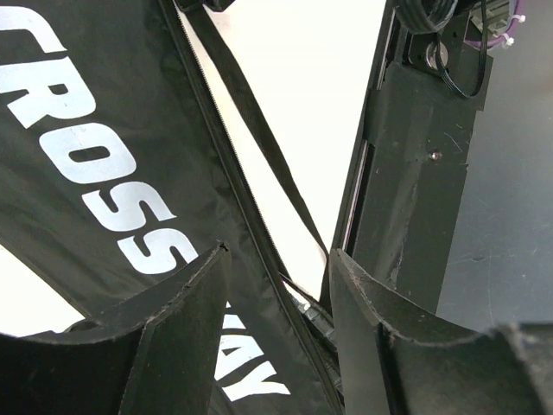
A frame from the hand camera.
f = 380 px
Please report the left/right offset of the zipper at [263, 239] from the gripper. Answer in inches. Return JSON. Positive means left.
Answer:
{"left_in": 0.7}
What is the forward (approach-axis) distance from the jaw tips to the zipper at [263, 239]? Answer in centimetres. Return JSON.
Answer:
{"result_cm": 9.9}
